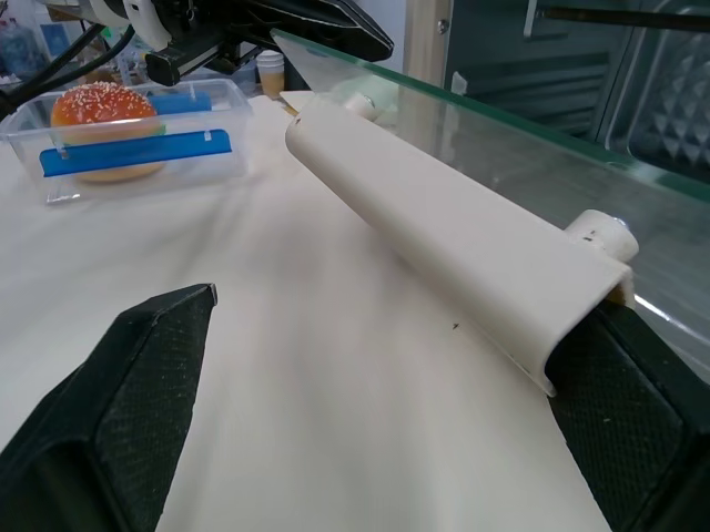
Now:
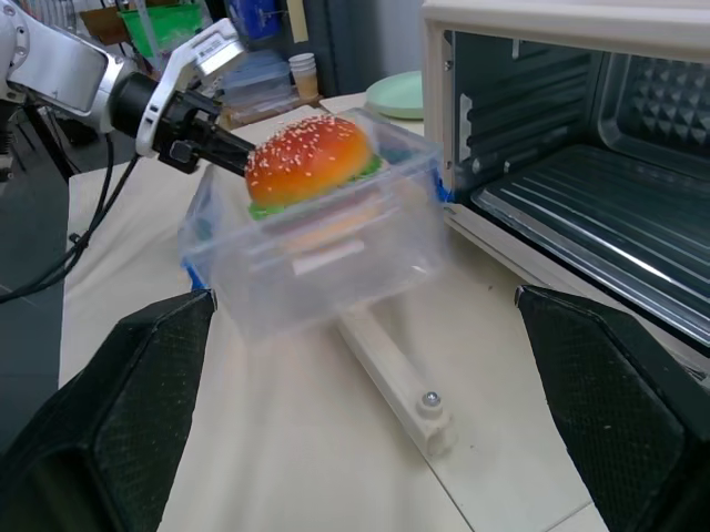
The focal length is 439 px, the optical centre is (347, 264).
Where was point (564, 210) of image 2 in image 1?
hidden
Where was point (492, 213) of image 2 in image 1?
hidden
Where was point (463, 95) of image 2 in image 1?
[456, 74]
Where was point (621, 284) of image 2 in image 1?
hidden
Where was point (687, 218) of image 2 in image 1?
out of view
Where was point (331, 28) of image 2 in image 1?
hidden
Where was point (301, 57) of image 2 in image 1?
[270, 53]
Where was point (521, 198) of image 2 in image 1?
hidden
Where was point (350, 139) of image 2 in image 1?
moved
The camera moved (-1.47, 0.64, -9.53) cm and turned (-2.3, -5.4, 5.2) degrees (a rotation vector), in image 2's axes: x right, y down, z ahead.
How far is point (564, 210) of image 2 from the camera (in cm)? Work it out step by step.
Same point in image 1: hidden, so can't triangulate
Depth by eye ≈ 32.7 cm
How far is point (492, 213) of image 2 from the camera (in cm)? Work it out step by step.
Same point in image 1: hidden, so can't triangulate
Depth by eye ≈ 34.7 cm
